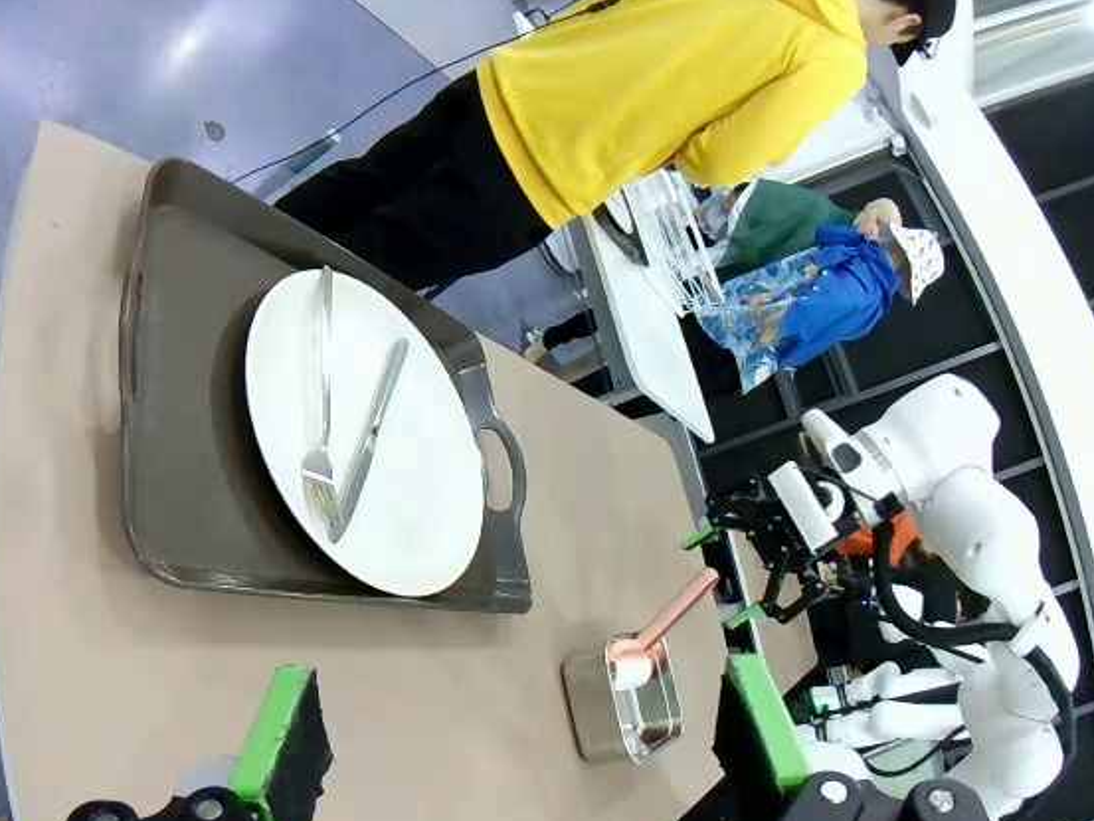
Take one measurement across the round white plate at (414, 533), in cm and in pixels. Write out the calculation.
Physical size ≈ 25.0 cm
Edges: (286, 279), (441, 589)
Size in the image = √((441 − 286)² + (589 − 279)²) = 347 px
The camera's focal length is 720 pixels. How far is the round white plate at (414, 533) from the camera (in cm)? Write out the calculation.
Distance = focal length × physical size / size in the image = 720 × 25.0 / 347 = 51.9 cm
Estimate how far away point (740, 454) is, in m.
4.50
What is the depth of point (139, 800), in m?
0.29
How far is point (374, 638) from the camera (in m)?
0.48
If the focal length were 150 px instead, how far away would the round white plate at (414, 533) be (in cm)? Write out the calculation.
Distance = focal length × physical size / size in the image = 150 × 25.0 / 347 = 10.8 cm
